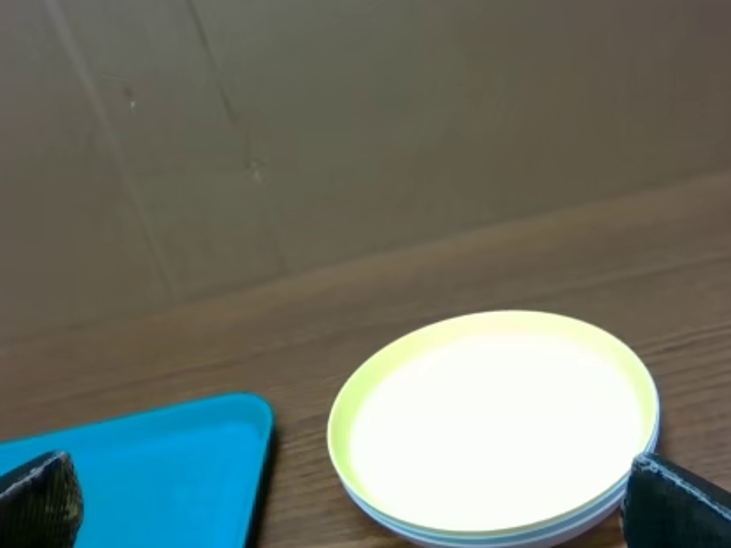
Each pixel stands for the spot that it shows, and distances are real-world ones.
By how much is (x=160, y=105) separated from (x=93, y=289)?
250 millimetres

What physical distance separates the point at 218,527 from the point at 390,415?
0.12 meters

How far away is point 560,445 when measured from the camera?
0.32 m

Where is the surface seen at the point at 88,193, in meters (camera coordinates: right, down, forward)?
(-0.314, -0.092, 0.634)

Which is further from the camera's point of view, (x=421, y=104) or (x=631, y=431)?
(x=421, y=104)

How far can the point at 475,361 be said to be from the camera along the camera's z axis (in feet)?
1.29

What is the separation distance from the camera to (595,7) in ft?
1.72

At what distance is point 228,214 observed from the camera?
0.64 m

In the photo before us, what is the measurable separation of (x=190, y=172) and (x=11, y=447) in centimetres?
31.7

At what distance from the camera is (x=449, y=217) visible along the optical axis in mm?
624

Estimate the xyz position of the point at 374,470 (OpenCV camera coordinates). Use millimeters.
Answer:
(5, 115, 333)

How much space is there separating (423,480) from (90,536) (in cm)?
22.1

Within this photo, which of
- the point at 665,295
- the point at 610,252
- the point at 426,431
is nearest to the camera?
the point at 426,431

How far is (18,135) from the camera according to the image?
0.61m

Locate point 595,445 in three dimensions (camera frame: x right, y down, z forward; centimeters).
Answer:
(12.3, 9.2, 30.8)

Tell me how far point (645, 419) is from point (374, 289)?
0.986ft

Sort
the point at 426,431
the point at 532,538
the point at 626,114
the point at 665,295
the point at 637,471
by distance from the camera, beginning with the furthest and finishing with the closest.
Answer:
the point at 626,114, the point at 665,295, the point at 426,431, the point at 532,538, the point at 637,471

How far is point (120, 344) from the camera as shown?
2.032 ft

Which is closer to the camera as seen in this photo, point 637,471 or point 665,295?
point 637,471

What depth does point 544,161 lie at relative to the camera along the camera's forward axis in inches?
23.25

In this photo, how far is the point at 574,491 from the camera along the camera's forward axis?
11.29 inches

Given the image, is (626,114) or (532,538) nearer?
(532,538)

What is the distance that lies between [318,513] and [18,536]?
273mm
